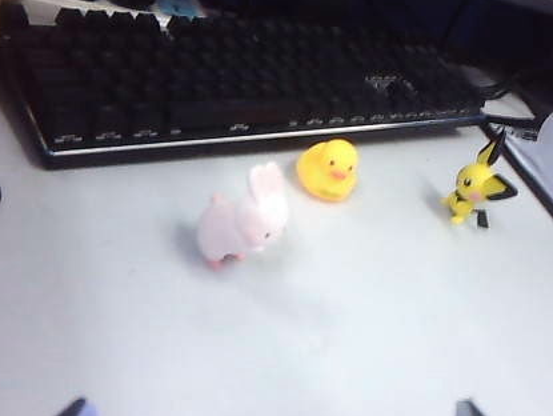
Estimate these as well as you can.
How far away from the viewer does pixel (305, 271) sit?
A: 0.377 m
B: 0.192 m
Answer: A
Depth-wise, pixel (401, 363) or pixel (424, 204): which comes first?
A: pixel (424, 204)
B: pixel (401, 363)
Answer: B
What is the distance between the camera and pixel (75, 379)?
A: 0.506 m
B: 0.278 m
Answer: B
From this vantage point, how far off is pixel (15, 244)?
A: 0.325 m
B: 0.164 m
Answer: A
From the camera, how far is pixel (56, 199)?
A: 0.359 m
B: 0.609 m
C: 0.211 m
D: 0.124 m
Answer: A
Is pixel (248, 415) in excess of 0.1 m from the lens?
A: Yes
B: No
Answer: A
Taking depth into account, what's the distance between pixel (248, 415) and pixel (305, 271)?
A: 0.070 m
B: 0.109 m
C: 0.170 m
Answer: B
